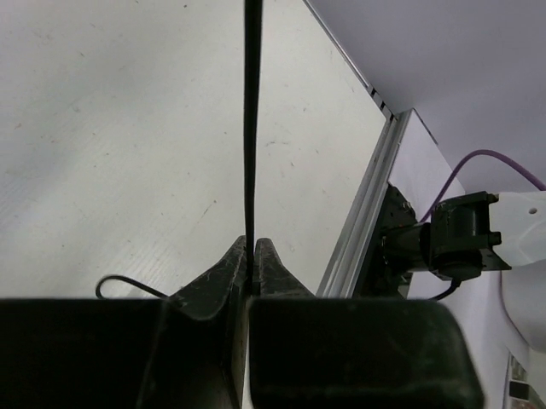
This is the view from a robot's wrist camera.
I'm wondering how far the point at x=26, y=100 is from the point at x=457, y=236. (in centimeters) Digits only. 40.4
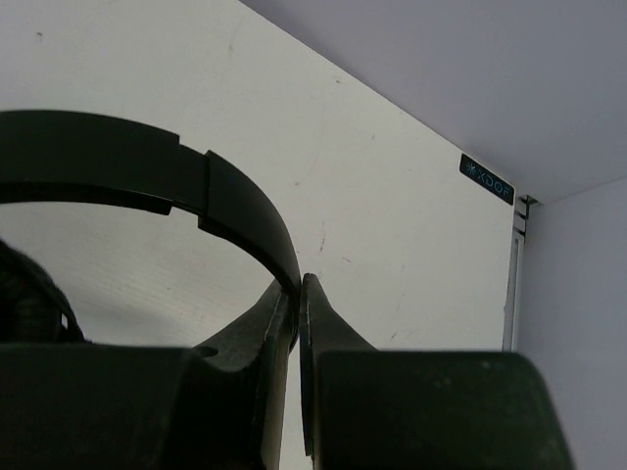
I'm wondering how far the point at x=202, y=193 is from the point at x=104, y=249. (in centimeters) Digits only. 26.9
